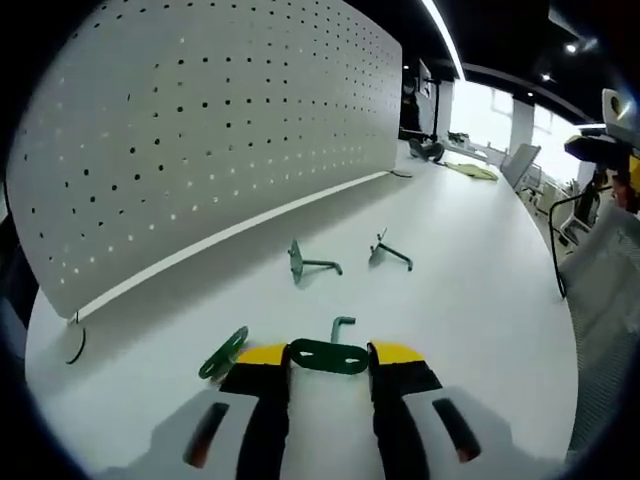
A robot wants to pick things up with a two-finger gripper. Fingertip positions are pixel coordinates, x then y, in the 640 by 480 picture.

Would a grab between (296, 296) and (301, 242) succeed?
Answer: Yes

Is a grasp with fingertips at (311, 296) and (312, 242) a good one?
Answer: No

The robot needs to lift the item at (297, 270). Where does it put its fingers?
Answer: [[277, 268], [313, 263]]

